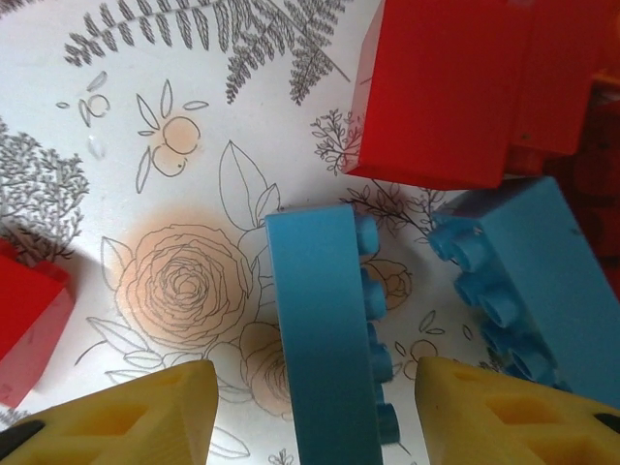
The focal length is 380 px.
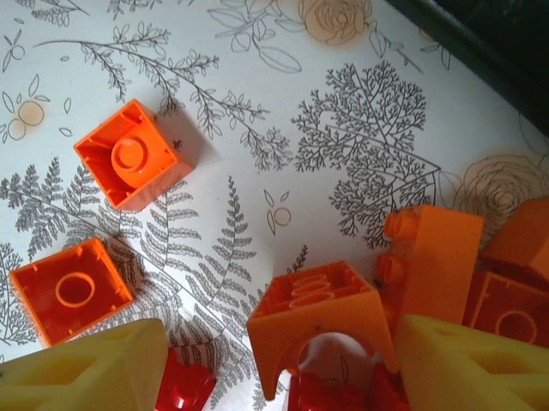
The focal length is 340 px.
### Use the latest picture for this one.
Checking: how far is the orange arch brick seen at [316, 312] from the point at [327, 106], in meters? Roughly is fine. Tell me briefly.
Approximately 0.09 m.

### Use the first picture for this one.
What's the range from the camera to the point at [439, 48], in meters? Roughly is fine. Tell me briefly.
Maybe 0.08 m.

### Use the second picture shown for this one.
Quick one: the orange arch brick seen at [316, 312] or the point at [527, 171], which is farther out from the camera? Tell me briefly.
The point at [527, 171] is further.

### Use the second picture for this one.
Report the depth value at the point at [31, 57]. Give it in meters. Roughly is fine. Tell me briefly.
Its depth is about 0.15 m.

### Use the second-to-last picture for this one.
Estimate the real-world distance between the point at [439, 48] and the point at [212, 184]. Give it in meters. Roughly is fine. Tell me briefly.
The distance is about 0.07 m.

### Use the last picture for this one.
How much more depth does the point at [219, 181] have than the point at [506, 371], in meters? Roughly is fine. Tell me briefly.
Looks like 0.07 m.

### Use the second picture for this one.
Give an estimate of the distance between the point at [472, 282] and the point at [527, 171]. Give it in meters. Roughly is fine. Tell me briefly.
My estimate is 0.06 m.

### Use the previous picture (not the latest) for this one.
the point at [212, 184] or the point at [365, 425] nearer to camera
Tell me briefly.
The point at [365, 425], I think.

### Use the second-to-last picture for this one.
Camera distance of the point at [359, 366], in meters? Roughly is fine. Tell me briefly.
Roughly 0.08 m from the viewpoint.

